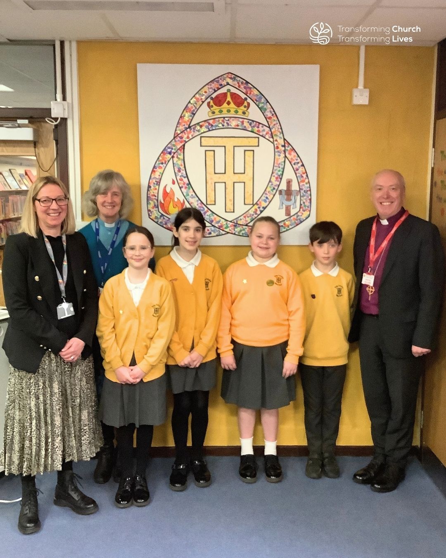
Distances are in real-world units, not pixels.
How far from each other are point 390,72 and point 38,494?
311cm

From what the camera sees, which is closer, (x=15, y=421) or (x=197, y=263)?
(x=15, y=421)

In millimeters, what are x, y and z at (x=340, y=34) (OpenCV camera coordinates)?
(643, -1339, 2559)

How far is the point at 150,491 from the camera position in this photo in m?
2.55

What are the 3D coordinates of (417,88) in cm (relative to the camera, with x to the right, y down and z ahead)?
(115, -112, 276)

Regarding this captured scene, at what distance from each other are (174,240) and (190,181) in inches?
14.9

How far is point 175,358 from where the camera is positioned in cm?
250

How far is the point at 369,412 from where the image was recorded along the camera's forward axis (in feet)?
8.91

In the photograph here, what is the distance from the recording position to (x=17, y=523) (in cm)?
228

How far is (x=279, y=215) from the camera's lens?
9.26 feet

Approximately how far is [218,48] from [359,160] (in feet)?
3.47

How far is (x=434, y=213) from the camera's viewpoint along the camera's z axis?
275 centimetres

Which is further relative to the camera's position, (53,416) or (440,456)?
(440,456)

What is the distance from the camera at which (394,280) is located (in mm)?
2488

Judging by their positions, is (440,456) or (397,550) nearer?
(397,550)

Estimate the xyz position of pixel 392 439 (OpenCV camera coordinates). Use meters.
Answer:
(0.95, 0.90, 2.62)

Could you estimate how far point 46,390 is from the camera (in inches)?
86.9

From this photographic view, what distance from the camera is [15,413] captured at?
2.18m

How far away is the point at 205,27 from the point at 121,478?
2425 millimetres

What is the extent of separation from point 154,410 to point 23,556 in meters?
0.84

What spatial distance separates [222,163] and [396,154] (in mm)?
1049
